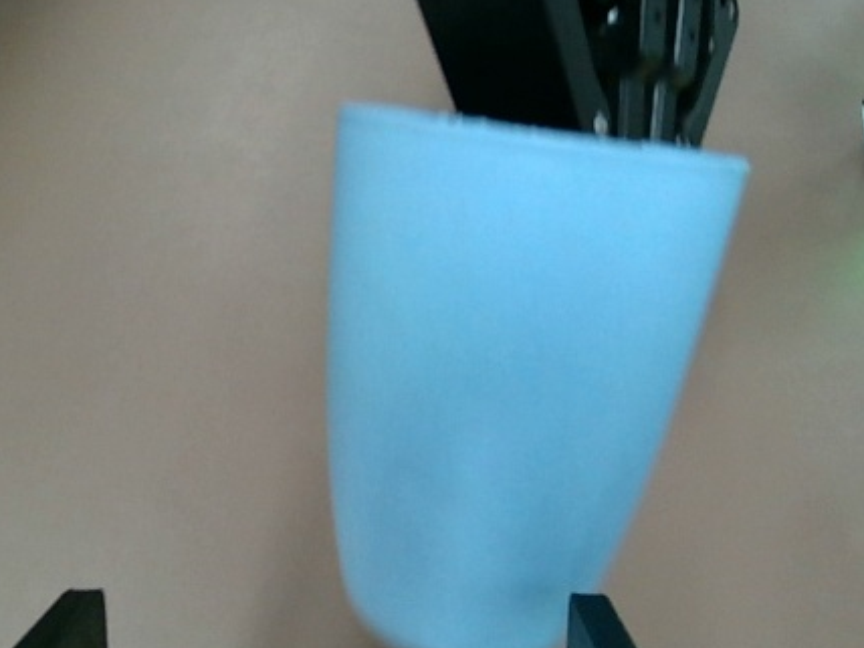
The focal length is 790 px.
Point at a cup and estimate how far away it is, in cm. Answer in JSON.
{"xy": [525, 271], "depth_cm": 14.9}
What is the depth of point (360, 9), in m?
0.714
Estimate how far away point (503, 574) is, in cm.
17.6
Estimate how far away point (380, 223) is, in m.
0.158
